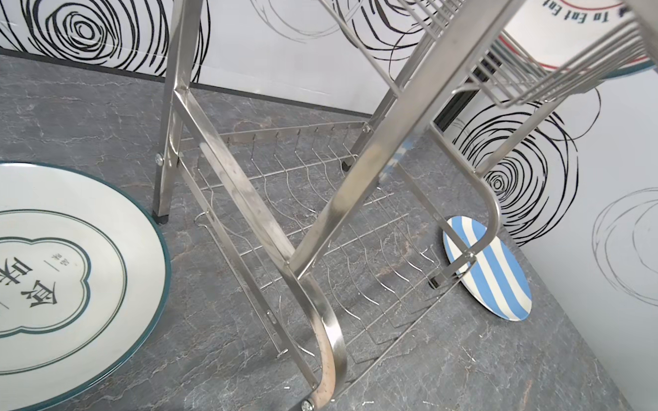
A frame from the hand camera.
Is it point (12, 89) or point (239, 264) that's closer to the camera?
Point (239, 264).
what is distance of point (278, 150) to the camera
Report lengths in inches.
About 20.2 inches.
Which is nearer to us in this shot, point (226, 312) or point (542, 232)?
Point (226, 312).
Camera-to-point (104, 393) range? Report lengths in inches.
About 9.3 inches.
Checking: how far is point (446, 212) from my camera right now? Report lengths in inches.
About 25.6 inches.
